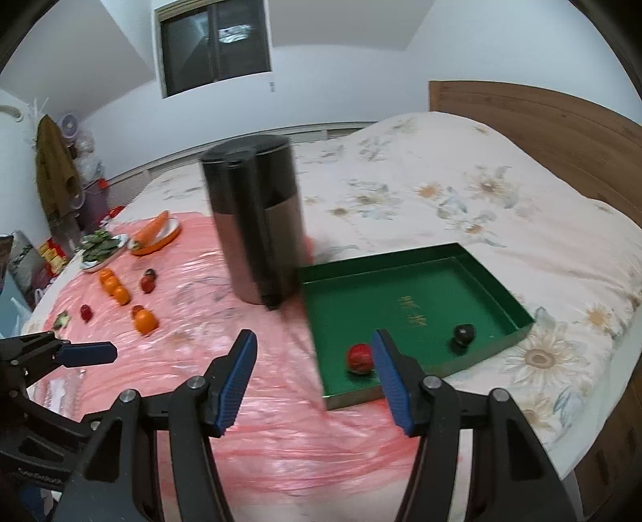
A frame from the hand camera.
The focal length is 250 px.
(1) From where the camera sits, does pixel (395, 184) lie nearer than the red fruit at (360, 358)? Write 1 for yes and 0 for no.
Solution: 0
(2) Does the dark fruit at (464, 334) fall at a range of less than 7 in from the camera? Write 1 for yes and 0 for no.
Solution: 0
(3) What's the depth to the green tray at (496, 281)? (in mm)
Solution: Approx. 311 mm
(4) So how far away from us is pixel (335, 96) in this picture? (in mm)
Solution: Approx. 1658 mm
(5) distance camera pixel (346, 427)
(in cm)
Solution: Approx. 19.8 cm
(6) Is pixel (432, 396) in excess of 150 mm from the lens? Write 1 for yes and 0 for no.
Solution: 0
